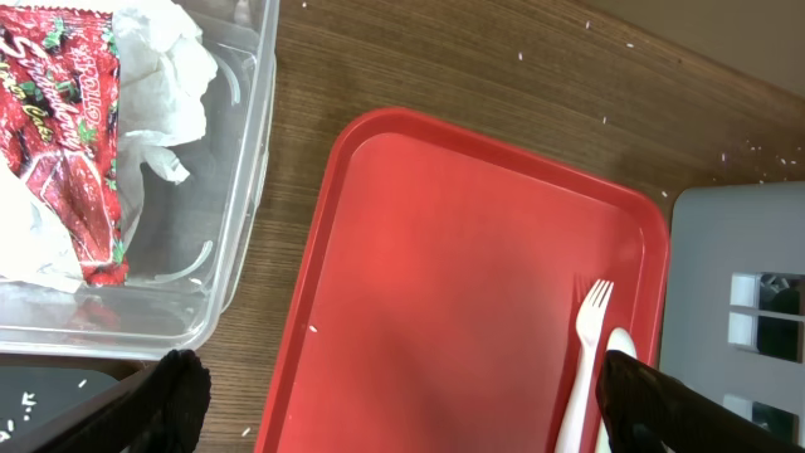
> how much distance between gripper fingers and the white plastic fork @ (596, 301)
I estimate 29.4 centimeters.
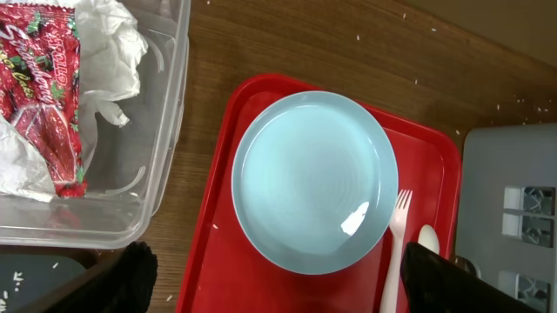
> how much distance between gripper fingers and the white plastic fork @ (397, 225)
I estimate 27.5 centimeters.
